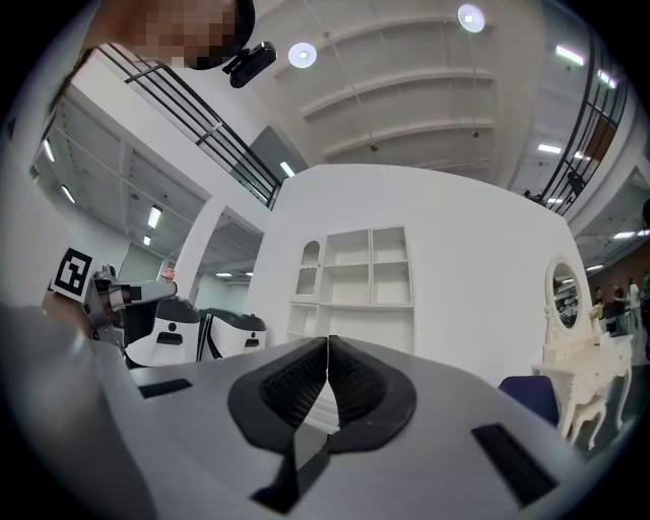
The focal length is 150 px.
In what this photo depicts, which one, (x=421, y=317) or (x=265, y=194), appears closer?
(x=421, y=317)

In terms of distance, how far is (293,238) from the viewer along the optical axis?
6.510 feet

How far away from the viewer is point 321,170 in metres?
2.453

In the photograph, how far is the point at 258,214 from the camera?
2.320m

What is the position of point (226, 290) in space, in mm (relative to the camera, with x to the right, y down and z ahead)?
(-3996, 1223, 5539)

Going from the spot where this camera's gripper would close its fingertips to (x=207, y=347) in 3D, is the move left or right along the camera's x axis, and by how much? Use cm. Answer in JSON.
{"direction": "left", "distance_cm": 97.2}

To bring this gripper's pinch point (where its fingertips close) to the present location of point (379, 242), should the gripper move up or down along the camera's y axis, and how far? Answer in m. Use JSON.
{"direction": "up", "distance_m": 0.226}

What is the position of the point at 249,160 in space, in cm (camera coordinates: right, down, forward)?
(-141.3, -185.5, 237.6)

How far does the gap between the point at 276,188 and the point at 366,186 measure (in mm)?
1963

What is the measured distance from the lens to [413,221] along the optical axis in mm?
1327

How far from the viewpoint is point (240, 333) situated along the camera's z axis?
1.096 meters

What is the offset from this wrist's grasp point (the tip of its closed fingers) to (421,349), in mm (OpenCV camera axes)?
(702, 589, 799)

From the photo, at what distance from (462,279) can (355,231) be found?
3.165 feet

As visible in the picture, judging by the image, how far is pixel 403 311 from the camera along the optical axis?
1.093 meters

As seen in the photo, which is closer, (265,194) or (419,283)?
(419,283)

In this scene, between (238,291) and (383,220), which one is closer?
(383,220)

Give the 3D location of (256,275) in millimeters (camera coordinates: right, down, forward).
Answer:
(-967, 209, 2033)

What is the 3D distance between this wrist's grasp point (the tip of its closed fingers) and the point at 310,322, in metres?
1.407

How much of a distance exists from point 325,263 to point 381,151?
5022 mm

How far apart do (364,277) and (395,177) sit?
1329 mm

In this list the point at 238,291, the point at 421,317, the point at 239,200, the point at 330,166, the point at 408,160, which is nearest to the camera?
the point at 421,317

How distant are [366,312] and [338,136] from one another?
17.796ft

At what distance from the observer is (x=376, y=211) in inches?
61.40

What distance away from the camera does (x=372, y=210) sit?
1.591 meters

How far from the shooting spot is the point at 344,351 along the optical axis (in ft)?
0.281

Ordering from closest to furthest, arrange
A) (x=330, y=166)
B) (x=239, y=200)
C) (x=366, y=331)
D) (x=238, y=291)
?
(x=366, y=331) → (x=239, y=200) → (x=330, y=166) → (x=238, y=291)

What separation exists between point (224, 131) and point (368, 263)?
3.100m
